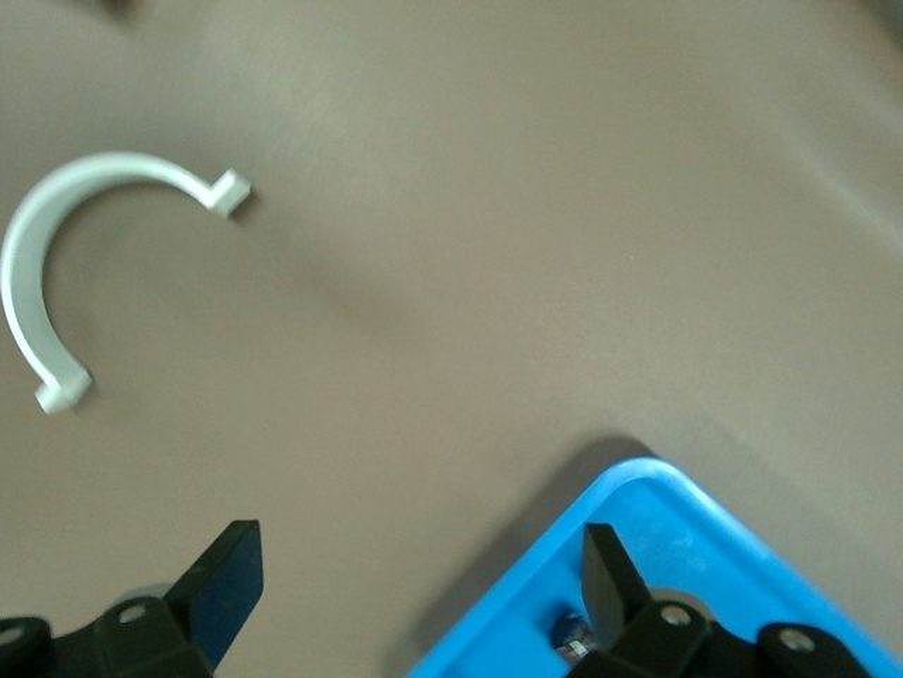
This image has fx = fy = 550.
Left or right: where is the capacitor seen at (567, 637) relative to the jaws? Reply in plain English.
The capacitor seen at (567, 637) is positioned to the gripper's right.
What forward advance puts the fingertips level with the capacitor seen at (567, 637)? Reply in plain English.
Along where the gripper points, the separation between its tips and the capacitor seen at (567, 637) is 19.0 cm.
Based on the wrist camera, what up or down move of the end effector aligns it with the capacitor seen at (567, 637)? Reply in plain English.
The up/down move of the end effector in its own frame that lines it up with the capacitor seen at (567, 637) is 15.2 cm down.
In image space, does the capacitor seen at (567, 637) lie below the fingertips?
Yes.
